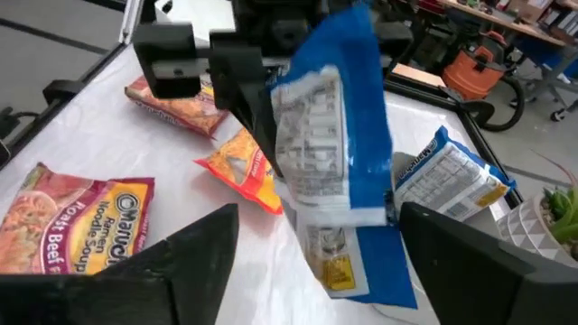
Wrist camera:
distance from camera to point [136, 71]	46 centimetres
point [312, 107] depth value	10 centimetres
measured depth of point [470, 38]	261 centimetres
